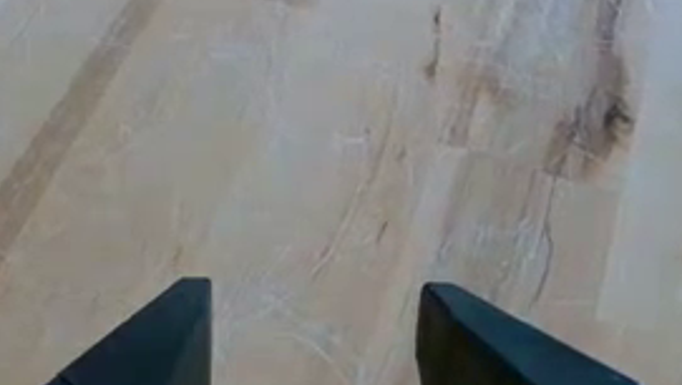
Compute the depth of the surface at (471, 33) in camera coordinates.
The surface at (471, 33) lies at roughly 230 millimeters from the camera.
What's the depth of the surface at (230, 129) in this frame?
The camera sees the surface at (230, 129) at a depth of 211 millimeters.
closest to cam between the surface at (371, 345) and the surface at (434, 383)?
Between the surface at (434, 383) and the surface at (371, 345), the nearer to the camera turns out to be the surface at (434, 383).
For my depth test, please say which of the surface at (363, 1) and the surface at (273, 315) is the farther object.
Of the two, the surface at (363, 1) and the surface at (273, 315), the farther is the surface at (363, 1).
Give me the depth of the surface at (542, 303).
The surface at (542, 303) sits 190 millimeters from the camera.
